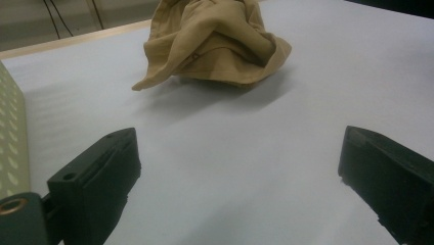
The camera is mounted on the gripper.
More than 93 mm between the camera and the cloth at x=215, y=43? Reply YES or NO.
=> YES
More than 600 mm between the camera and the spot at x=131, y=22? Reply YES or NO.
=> YES
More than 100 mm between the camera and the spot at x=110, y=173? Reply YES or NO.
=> NO
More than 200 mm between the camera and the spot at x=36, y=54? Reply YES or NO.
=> YES
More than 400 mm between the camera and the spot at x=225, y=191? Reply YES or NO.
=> NO
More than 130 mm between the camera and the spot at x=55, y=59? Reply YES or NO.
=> YES
